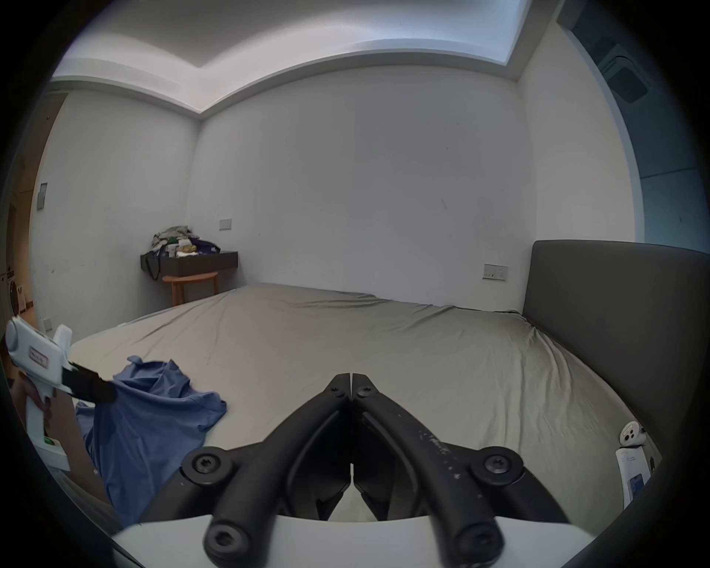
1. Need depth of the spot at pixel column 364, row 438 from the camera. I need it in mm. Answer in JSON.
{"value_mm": 76}
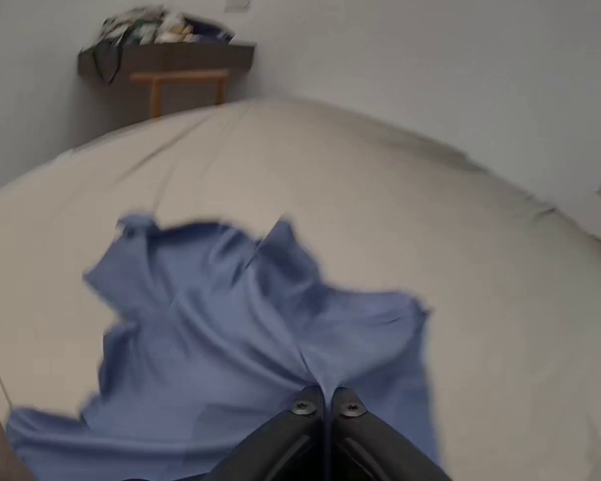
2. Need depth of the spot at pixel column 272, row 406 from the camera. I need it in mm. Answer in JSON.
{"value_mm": 197}
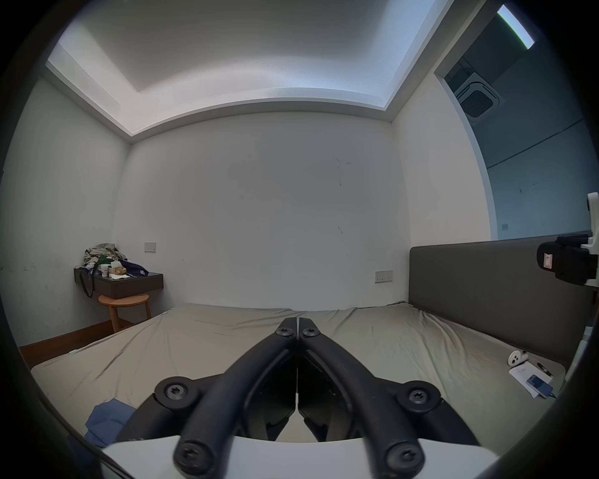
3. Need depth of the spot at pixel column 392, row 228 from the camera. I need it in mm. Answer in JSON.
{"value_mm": 1422}
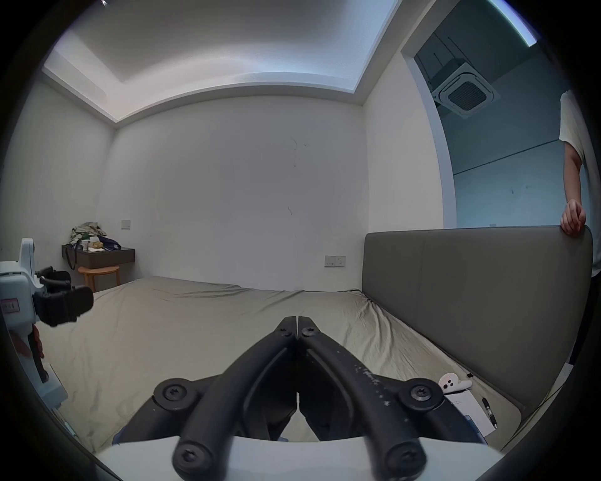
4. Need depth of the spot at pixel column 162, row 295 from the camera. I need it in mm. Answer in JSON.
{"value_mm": 946}
